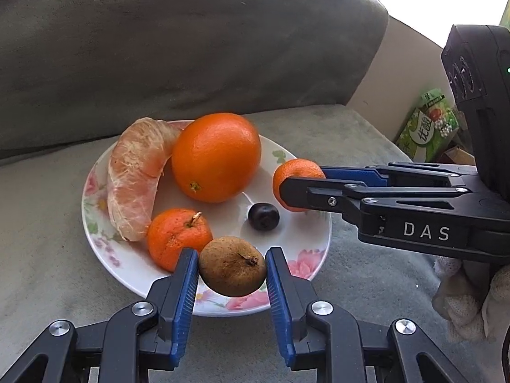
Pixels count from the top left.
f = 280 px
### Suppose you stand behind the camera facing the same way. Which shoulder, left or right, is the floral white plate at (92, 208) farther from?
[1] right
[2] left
1

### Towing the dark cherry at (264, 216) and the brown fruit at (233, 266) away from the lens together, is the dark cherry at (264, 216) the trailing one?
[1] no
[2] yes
1

